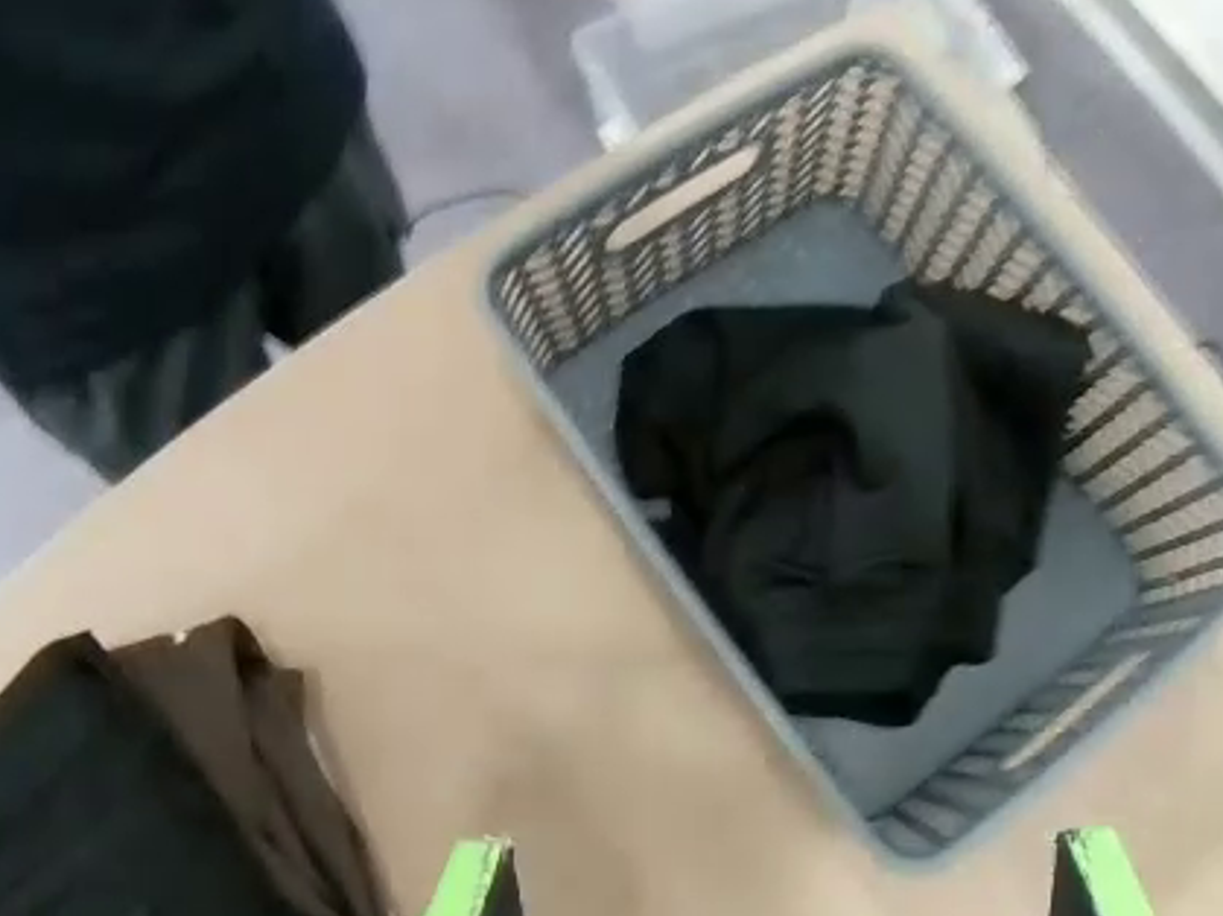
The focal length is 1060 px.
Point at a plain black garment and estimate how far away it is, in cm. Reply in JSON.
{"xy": [850, 509], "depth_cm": 36.5}
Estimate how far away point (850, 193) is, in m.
0.553
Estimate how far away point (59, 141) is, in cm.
43.1
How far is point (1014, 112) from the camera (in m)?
1.611
